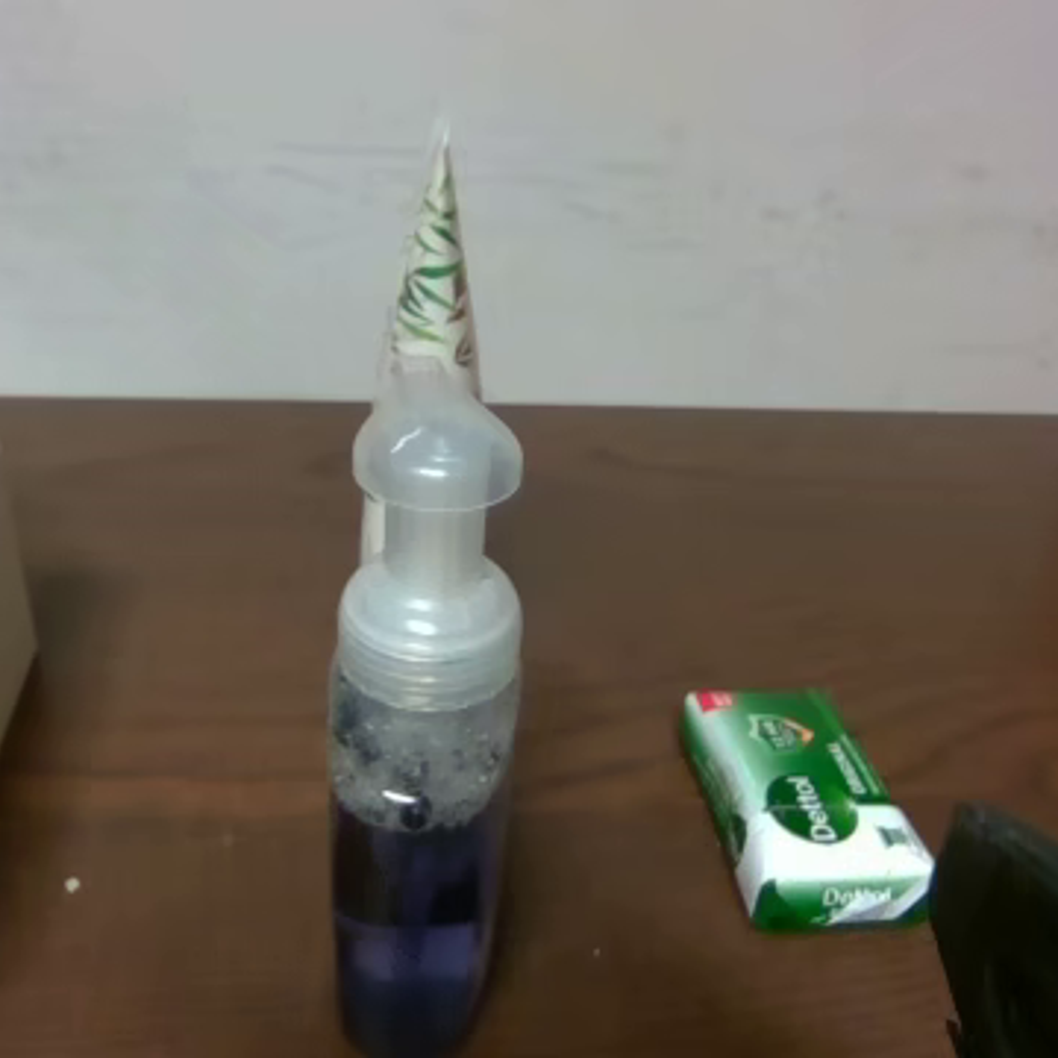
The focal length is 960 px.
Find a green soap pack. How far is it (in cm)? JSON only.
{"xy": [830, 856], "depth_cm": 28.2}
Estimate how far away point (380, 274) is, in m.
0.574
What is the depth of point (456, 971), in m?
0.233
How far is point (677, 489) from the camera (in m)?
0.541
